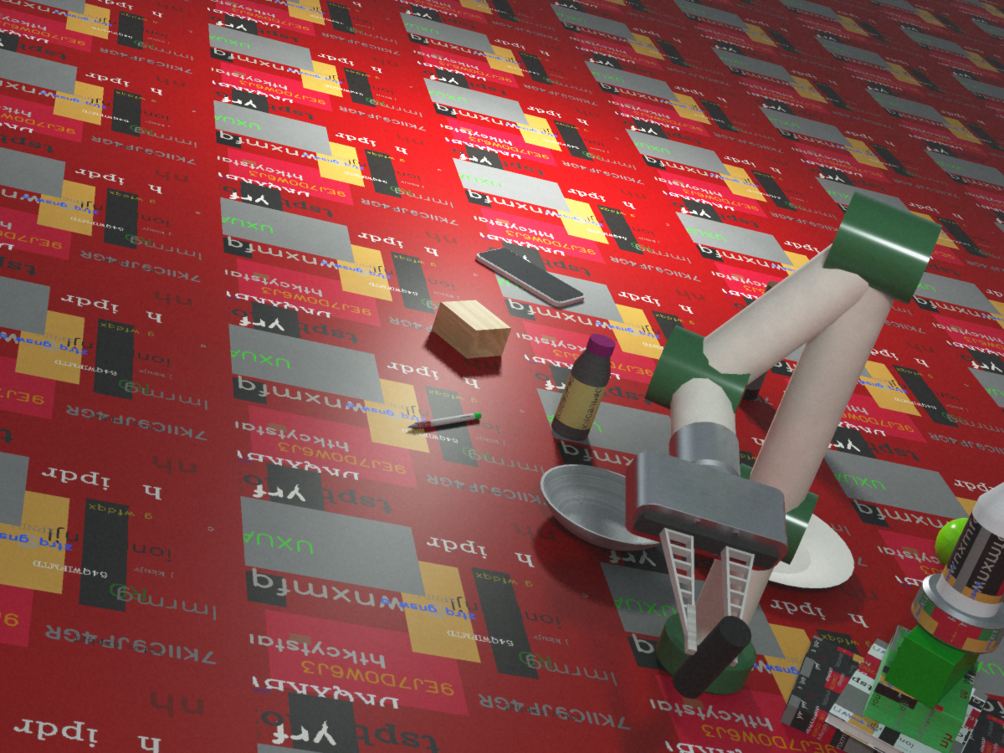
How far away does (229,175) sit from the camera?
8.216 ft

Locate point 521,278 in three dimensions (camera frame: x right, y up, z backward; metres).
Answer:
(0.026, 0.130, -2.478)

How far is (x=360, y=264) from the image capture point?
237.2cm

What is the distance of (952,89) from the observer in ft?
14.367

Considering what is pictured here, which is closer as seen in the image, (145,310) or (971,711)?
(971,711)

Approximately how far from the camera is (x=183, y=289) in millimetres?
2150

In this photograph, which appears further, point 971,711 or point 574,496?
point 574,496

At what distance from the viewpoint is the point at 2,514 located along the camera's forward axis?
1.636 meters

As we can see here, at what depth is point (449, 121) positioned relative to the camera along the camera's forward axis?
3000 millimetres

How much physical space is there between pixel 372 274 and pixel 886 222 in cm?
98.6

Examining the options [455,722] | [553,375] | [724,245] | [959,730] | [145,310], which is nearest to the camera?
[455,722]

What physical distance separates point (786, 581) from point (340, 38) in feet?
5.276

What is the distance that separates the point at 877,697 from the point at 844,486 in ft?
1.804

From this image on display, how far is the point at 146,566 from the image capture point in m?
1.634

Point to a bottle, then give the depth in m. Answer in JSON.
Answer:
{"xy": [584, 389], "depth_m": 2.087}

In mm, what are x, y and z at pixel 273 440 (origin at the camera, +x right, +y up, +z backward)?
(-231, -65, -1901)

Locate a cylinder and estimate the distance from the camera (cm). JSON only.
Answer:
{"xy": [712, 657], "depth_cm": 138.3}

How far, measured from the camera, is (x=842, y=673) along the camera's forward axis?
5.905 feet

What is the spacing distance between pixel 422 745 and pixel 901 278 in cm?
53.8
